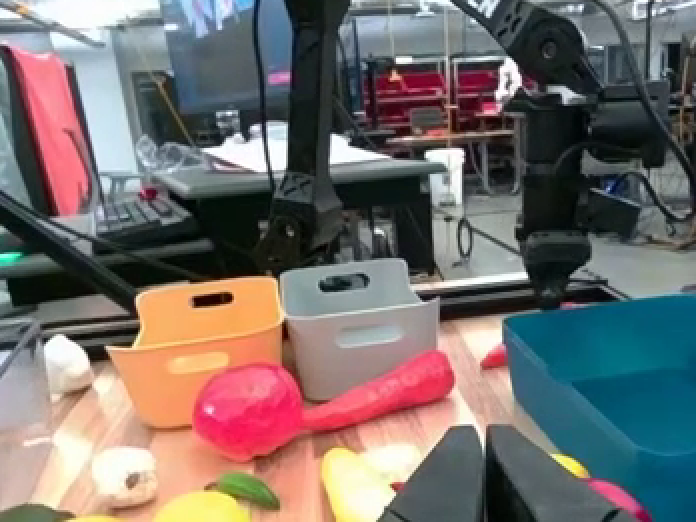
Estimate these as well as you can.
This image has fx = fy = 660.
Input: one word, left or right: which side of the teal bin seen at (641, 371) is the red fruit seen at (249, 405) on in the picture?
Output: left
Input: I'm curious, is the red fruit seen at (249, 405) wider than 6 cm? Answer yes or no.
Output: yes
